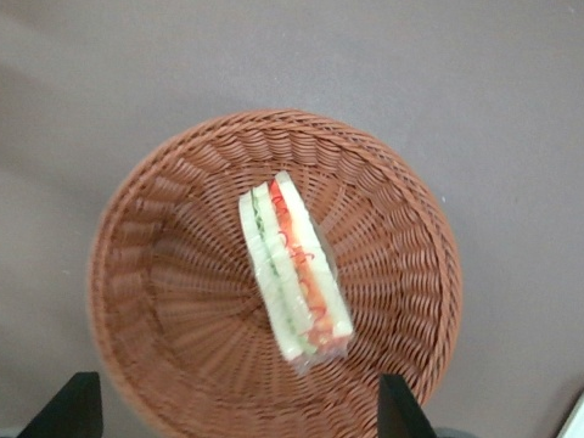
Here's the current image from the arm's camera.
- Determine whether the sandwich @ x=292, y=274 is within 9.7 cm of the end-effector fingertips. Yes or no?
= no
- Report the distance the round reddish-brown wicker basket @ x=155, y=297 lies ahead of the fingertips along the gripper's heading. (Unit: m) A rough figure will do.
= 0.25
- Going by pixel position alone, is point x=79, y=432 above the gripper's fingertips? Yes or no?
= no
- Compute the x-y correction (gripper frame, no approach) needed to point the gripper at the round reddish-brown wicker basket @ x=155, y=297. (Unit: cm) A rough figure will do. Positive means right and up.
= -9, -5
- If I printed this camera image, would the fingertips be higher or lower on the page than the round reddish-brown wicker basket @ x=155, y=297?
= lower
